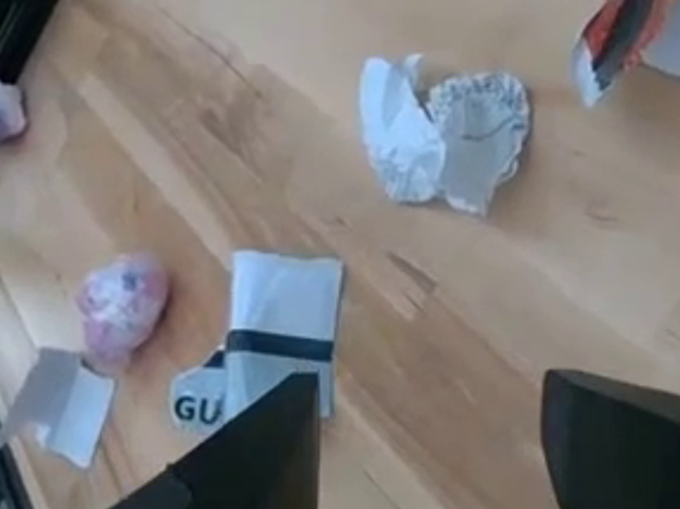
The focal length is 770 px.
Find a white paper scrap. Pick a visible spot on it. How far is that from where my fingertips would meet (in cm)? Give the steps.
Where the fingertips would meet: pixel (432, 401), depth ~ 10.9 cm
White paper scrap: pixel (62, 403), depth ~ 41.4 cm
Ahead = object depth - fingertip depth = 41.4 - 10.9 = 30.5 cm
Right of the fingertips ~ -17.0 cm
Down from the fingertips ~ 5.3 cm
Distance = sqrt(ahead**2 + right**2 + down**2) = sqrt(30.5**2 + (-17.0)**2 + 5.3**2) = 35.3 cm
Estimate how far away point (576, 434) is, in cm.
9.3
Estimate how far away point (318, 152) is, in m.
0.344
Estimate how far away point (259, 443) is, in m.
0.080
